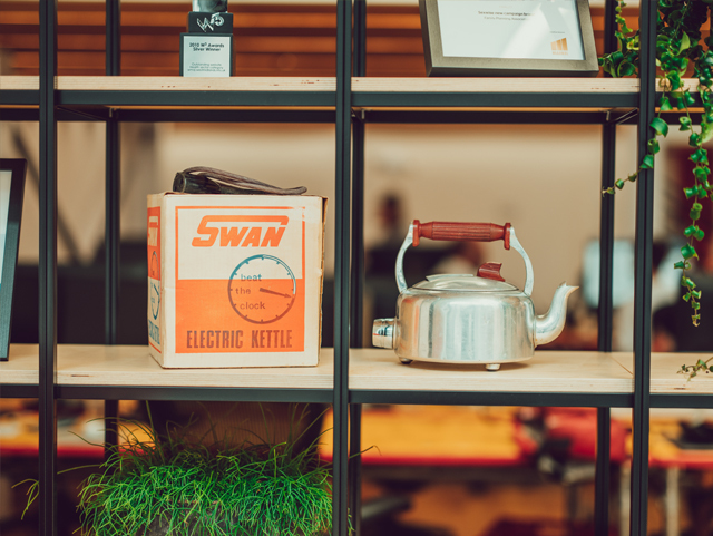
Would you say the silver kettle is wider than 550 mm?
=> No.
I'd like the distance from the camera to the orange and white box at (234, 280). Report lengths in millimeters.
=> 1161
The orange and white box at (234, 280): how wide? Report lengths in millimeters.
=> 260
